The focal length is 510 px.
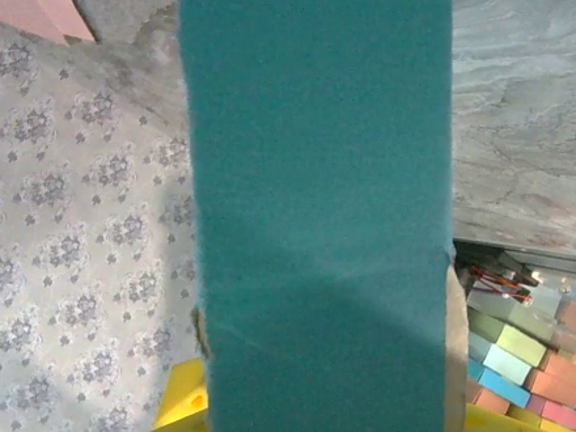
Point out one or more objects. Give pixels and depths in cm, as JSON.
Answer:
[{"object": "strip", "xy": [320, 177], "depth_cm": 5.5}]

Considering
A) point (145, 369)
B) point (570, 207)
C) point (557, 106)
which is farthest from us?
point (145, 369)

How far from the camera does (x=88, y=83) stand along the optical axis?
735 mm

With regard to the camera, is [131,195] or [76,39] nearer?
[76,39]

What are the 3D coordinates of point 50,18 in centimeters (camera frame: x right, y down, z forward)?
(-19.7, -16.4, 44.6)

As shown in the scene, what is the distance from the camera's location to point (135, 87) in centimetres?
61.4

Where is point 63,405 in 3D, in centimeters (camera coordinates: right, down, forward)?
(-31.7, 26.9, 74.3)

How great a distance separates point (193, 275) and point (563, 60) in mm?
679

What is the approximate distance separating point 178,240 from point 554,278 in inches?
20.75

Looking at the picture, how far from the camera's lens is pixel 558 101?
193 mm

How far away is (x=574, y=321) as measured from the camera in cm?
57.8

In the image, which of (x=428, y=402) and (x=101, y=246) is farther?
(x=101, y=246)

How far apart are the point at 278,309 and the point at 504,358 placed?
2.879 ft

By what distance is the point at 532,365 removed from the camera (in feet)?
2.73

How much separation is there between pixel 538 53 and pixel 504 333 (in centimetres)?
74.8

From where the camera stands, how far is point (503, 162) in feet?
0.90

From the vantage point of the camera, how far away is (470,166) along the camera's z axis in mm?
305

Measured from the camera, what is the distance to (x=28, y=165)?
0.72 metres
